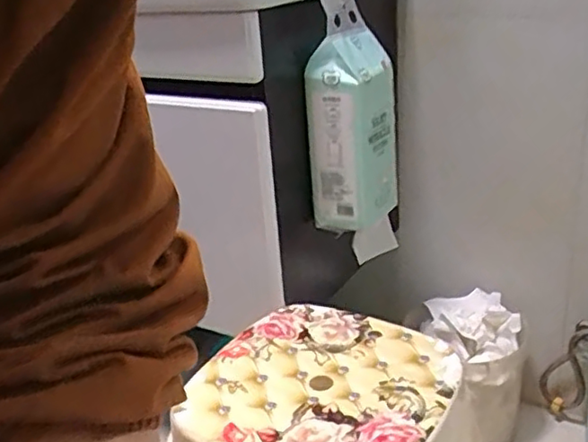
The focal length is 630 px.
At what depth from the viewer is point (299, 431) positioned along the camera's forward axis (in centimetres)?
62.3

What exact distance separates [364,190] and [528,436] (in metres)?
0.672

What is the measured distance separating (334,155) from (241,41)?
0.664 feet

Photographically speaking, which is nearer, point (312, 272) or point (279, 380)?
point (279, 380)

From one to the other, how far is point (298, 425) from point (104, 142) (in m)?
0.427

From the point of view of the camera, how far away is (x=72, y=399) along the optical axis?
28.2 centimetres

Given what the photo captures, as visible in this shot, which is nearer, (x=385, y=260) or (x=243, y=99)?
(x=243, y=99)

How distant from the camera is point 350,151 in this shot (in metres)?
0.861

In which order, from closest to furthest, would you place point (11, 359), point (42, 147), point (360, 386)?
point (42, 147) < point (11, 359) < point (360, 386)

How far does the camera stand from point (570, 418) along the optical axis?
1144mm

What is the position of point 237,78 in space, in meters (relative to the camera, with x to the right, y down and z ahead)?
(-0.071, -0.179, 0.795)

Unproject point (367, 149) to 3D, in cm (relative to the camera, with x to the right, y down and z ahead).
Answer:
(10.1, -9.8, 87.1)

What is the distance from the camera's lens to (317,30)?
2.760 feet

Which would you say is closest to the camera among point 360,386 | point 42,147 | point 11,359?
point 42,147

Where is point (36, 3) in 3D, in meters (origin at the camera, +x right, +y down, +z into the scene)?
(-0.086, -0.073, 0.213)

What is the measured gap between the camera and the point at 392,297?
1178mm

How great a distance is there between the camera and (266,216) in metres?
0.840

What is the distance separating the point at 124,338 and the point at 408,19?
0.929 metres

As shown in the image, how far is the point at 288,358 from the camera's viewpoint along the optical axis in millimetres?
735

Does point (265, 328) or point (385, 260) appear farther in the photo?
point (385, 260)

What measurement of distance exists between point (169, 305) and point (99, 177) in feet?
0.258

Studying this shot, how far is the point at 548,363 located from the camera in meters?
1.191

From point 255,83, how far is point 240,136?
7.0 centimetres
